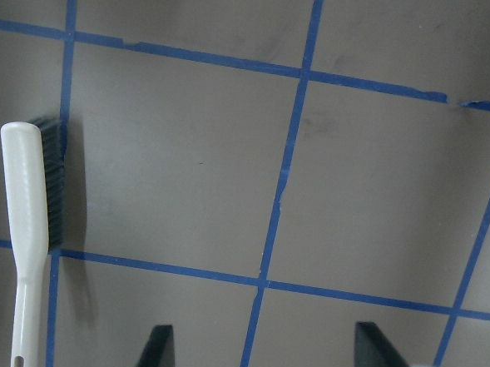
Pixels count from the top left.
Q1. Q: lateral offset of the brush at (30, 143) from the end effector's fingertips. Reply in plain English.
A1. The sideways correction needed to align the end effector with the brush at (30, 143) is 20.6 centimeters left.

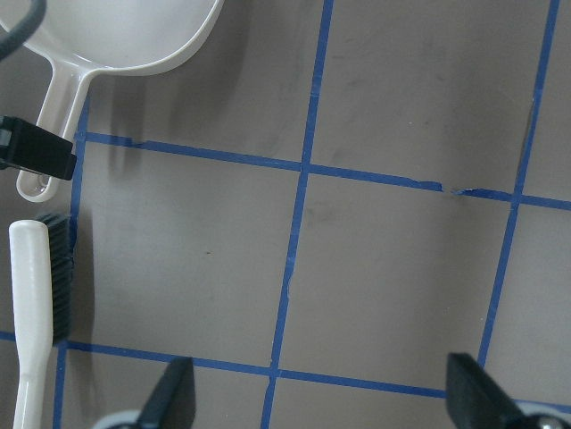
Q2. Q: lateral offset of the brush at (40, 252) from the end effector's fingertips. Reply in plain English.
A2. The sideways correction needed to align the end effector with the brush at (40, 252) is 25.6 centimeters left.

